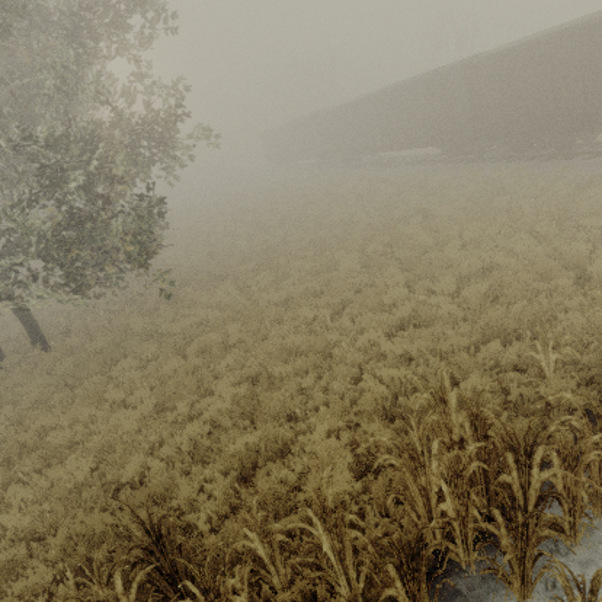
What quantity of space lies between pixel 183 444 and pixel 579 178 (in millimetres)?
16202

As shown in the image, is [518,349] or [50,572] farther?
[518,349]

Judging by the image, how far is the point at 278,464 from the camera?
6923 millimetres

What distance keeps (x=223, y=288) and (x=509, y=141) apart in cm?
1485

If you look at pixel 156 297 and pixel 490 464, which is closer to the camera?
pixel 490 464

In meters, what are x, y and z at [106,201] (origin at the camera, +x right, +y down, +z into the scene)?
(-4.79, -2.50, 11.69)

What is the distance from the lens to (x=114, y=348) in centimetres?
1414

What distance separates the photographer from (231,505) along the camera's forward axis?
684 cm

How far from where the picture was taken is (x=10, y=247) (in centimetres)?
1506

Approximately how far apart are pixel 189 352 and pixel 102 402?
2.21m

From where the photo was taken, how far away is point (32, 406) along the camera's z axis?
12.2 meters

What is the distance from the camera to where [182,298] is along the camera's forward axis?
1665 centimetres

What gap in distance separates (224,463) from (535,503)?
178 inches

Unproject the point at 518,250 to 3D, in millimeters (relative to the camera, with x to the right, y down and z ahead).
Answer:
(5757, -1345, 12006)

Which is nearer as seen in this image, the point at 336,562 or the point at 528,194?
the point at 336,562

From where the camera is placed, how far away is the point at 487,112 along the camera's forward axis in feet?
67.9

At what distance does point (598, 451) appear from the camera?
14.9 ft

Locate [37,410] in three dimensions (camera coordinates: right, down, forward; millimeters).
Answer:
(-6059, 2504, 11101)

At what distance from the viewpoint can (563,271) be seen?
32.6 feet

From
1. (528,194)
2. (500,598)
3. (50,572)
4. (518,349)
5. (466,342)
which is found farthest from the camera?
(528,194)

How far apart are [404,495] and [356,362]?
12.0 feet

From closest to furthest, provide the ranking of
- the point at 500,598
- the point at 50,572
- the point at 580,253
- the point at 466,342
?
the point at 500,598
the point at 50,572
the point at 466,342
the point at 580,253
